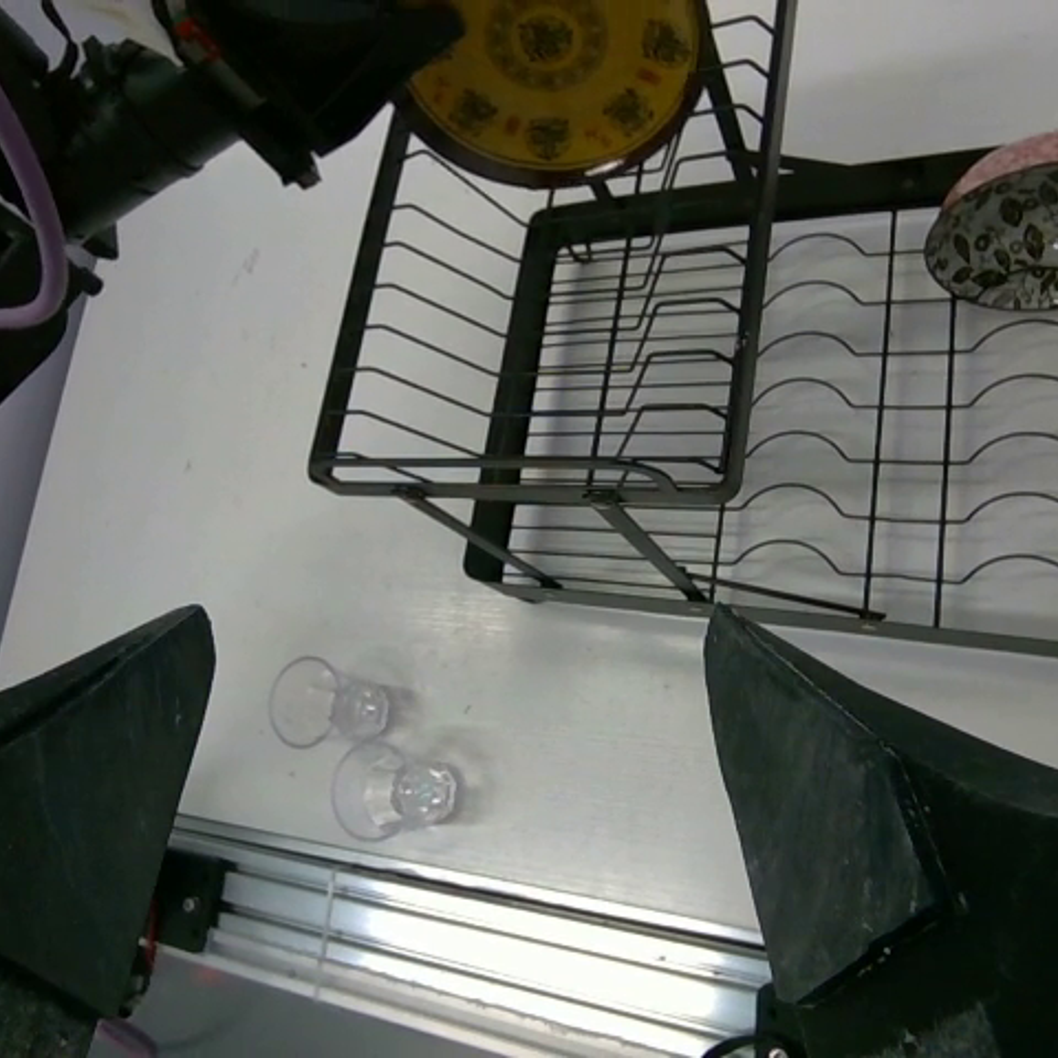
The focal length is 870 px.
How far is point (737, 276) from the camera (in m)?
0.600
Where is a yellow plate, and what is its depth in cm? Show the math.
Location: (558, 93)
Endpoints: (411, 93), (699, 93)
Size in pixels = 699 - 411 = 288 px
Real size ≈ 13.8 cm
Distance from the camera = focal length * real size / size in pixels = 870 * 13.8 / 288 = 41.7 cm
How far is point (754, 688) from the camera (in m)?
0.121
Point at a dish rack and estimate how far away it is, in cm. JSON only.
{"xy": [695, 384], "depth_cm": 59.0}
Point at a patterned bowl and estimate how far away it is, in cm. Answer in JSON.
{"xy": [1056, 221], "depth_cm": 50.2}
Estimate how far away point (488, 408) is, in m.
0.686
